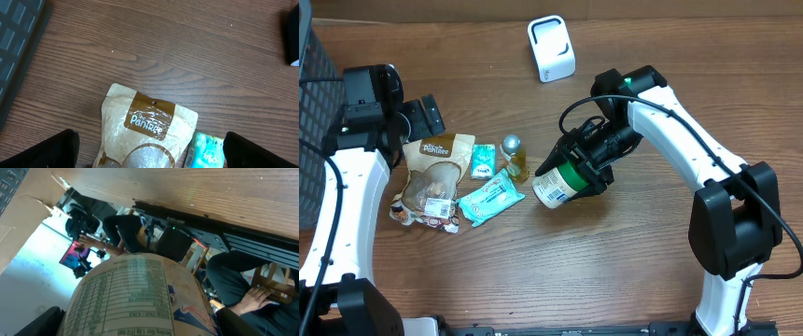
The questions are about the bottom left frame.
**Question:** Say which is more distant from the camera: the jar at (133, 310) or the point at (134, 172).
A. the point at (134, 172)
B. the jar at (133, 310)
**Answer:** A

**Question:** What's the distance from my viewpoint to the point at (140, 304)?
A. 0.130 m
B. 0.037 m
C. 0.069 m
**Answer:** C

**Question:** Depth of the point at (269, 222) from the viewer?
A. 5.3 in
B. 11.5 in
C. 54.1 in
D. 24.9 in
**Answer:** B

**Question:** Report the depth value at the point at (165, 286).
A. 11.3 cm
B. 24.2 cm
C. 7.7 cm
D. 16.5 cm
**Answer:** C

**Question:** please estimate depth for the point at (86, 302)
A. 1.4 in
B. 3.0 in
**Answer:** B

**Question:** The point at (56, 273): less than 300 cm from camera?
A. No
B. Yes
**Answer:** A

